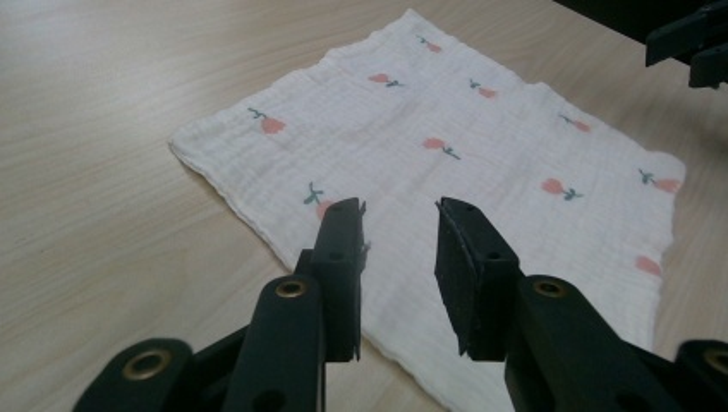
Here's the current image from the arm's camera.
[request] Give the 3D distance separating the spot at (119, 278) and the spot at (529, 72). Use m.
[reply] 0.362 m.
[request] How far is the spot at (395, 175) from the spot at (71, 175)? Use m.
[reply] 0.175 m.
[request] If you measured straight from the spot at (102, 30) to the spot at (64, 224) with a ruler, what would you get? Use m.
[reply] 0.180 m.
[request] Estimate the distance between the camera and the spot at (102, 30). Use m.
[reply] 0.274 m.
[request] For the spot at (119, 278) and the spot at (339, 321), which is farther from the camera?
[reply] The spot at (119, 278).
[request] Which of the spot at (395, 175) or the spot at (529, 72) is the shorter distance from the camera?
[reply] The spot at (395, 175).
